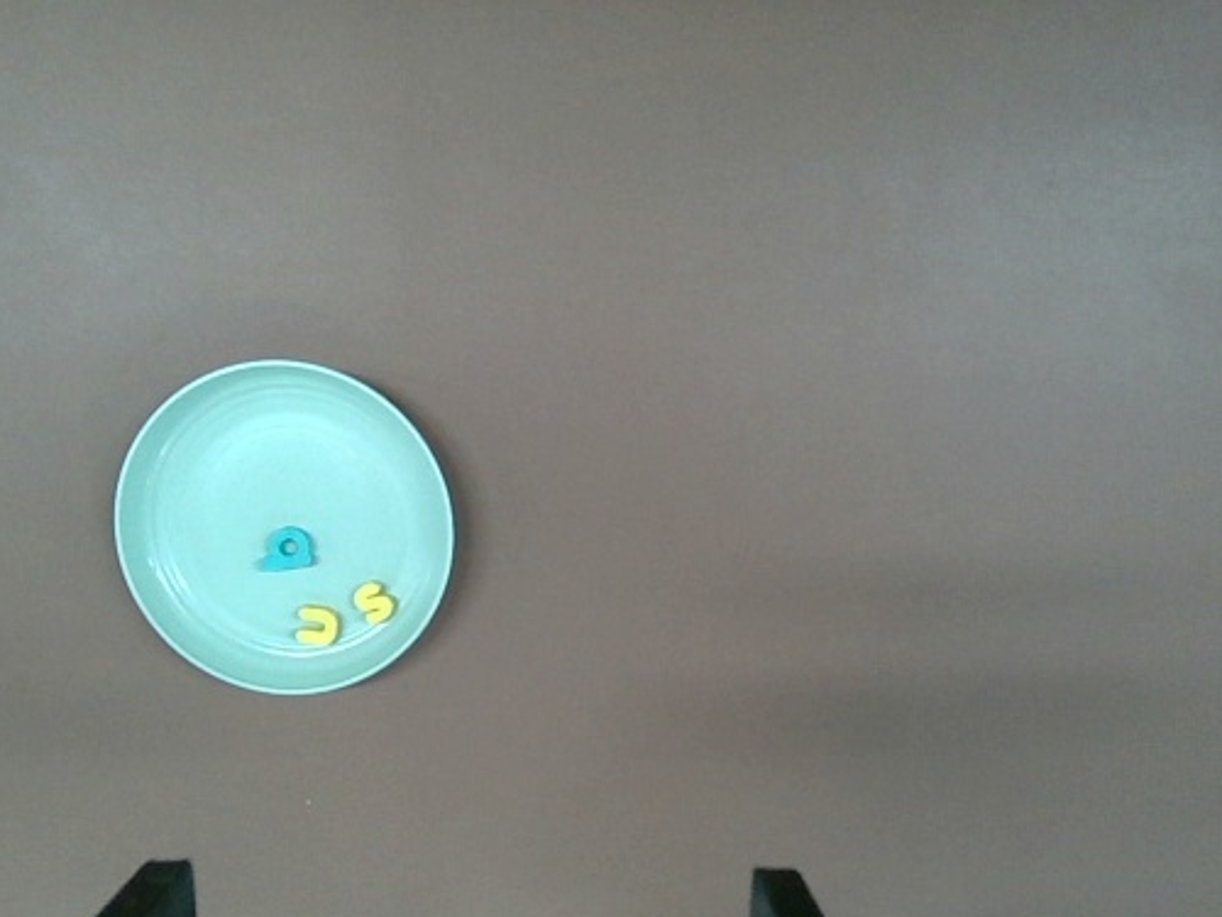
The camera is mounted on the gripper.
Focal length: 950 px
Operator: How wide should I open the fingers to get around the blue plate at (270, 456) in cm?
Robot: Something like 19.8cm.
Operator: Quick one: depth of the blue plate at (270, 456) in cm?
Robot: The blue plate at (270, 456) sits about 56.3cm away.
